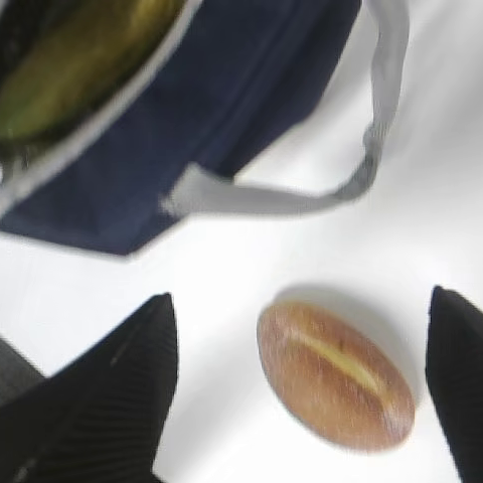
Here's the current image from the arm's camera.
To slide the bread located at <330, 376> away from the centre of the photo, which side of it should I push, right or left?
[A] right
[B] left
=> B
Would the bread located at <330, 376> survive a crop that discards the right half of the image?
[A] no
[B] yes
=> A
